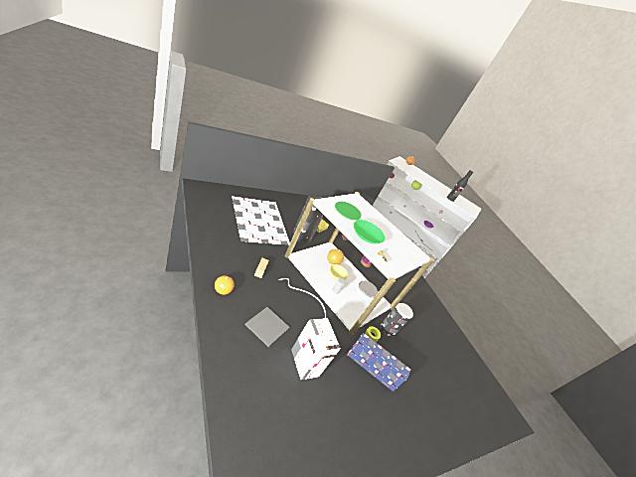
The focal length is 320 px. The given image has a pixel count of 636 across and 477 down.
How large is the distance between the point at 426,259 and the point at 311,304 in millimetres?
434

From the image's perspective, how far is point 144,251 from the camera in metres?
1.82

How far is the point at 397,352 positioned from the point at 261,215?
792 millimetres

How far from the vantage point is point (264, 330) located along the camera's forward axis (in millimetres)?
996

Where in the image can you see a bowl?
(369, 232)

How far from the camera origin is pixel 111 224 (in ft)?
6.16

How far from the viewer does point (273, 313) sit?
105.7 cm

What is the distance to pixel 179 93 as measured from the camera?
6.930ft

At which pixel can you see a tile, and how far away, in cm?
[267, 326], 101.1 cm

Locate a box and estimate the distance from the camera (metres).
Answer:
(379, 362), 0.998 metres

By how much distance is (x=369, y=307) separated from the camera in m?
1.04

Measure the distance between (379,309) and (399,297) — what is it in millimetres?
93

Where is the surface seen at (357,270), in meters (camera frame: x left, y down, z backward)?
(-0.168, 0.138, -1.390)

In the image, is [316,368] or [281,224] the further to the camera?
[281,224]

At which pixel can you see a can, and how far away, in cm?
(366,290), 126.0 cm

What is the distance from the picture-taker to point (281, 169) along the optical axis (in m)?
1.56

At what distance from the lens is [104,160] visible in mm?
2270

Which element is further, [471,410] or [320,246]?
[320,246]

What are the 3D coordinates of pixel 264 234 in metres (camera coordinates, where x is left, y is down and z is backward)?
(0.222, -0.019, -1.353)

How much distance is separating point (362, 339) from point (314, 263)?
40.3cm

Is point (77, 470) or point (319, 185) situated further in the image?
point (319, 185)
